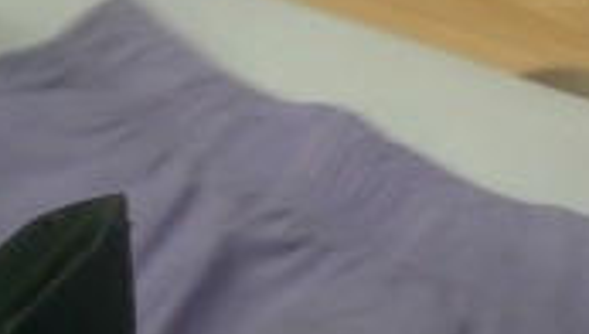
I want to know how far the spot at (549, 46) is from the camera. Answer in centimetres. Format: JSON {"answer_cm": 30.2}
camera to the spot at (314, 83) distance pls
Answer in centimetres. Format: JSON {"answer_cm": 27.7}
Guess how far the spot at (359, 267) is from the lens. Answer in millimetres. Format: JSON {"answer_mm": 216}
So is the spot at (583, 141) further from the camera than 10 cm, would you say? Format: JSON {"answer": true}
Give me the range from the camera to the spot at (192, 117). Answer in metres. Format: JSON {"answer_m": 0.272}
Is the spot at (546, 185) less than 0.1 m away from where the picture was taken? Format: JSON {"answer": false}
